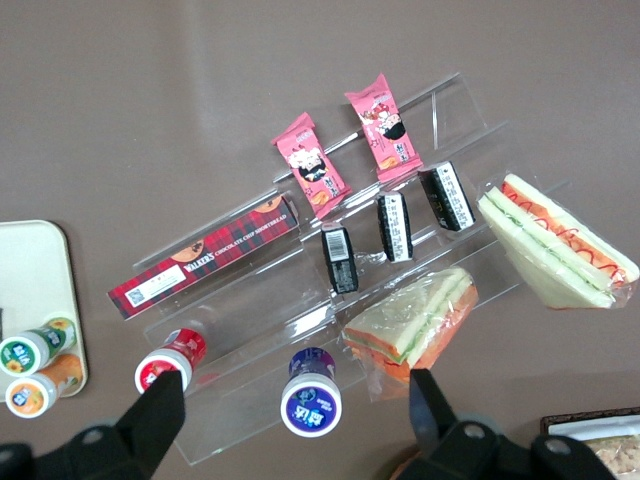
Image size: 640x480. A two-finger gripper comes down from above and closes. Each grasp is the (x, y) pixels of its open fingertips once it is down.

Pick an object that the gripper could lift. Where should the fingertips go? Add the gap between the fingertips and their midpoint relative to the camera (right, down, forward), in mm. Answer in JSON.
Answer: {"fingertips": [[415, 203], [470, 184]], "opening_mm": 65, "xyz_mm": [134, -53, 436]}

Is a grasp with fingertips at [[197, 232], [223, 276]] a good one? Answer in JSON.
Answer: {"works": true}

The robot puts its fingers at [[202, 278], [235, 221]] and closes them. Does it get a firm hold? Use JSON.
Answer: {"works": false, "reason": "too_narrow"}

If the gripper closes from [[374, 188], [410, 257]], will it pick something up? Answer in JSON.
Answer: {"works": false, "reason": "blocked"}

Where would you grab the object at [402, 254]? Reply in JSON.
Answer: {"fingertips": [[370, 228], [413, 220]]}

